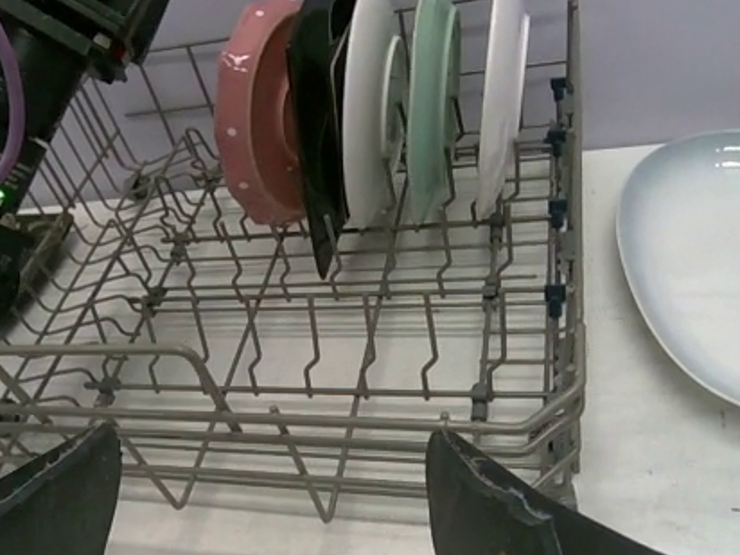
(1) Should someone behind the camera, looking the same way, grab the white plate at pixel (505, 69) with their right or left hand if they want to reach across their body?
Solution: left
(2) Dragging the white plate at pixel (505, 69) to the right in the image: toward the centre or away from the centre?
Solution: away from the centre
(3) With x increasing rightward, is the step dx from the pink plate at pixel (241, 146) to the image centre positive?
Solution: yes
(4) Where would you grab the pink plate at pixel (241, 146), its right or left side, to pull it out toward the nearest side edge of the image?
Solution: left
